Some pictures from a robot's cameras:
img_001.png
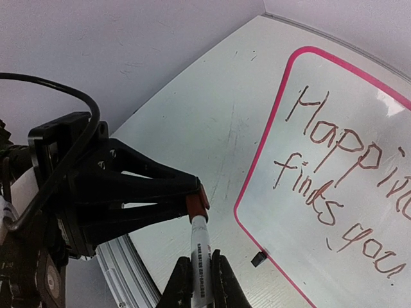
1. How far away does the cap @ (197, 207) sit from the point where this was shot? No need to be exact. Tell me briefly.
Depth: 14 cm.
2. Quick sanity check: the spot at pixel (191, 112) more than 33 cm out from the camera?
yep
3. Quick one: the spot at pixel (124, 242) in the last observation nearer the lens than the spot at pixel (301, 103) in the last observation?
nope
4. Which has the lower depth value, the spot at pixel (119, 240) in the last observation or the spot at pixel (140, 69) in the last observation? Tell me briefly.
The spot at pixel (119, 240) in the last observation is in front.
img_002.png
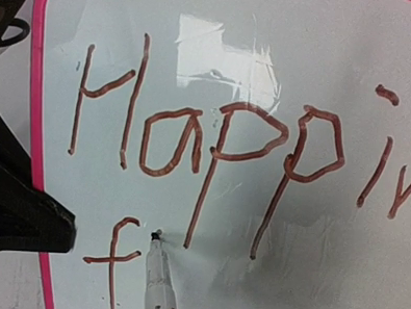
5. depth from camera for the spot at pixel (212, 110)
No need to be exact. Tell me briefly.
Its depth is about 12 cm.
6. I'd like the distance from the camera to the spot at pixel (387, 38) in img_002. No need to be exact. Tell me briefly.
10 cm from the camera.
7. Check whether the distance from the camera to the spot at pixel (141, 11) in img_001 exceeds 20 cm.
yep
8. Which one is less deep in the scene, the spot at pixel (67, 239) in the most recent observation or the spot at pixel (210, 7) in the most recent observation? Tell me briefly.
That's the spot at pixel (210, 7) in the most recent observation.
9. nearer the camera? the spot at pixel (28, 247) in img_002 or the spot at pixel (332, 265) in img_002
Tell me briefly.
The spot at pixel (332, 265) in img_002.
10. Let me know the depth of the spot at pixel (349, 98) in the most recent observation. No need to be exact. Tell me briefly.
Somewhere near 11 cm.
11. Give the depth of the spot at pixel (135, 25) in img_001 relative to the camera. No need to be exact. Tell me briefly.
The camera is 49 cm from the spot at pixel (135, 25) in img_001.
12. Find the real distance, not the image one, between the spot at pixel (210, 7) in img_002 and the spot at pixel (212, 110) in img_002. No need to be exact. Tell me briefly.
Estimated: 3 cm.
